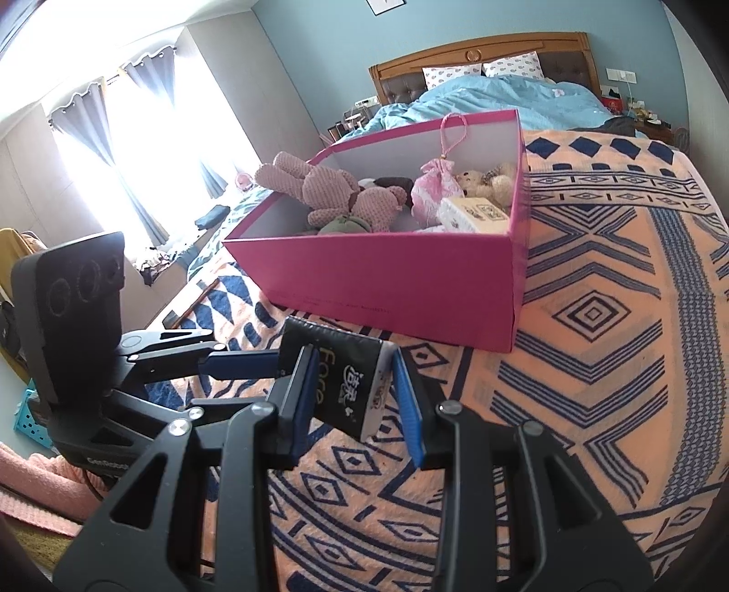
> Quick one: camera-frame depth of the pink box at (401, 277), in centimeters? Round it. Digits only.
18
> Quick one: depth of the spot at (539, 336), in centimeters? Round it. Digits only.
18
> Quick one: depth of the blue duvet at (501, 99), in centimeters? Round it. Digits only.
103
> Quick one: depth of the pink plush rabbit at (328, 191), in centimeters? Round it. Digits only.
31
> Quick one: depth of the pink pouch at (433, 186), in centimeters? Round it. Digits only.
29
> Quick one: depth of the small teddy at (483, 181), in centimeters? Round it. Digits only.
28
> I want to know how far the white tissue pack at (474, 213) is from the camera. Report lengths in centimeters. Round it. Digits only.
21
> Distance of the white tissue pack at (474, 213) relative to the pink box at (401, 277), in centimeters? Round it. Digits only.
10
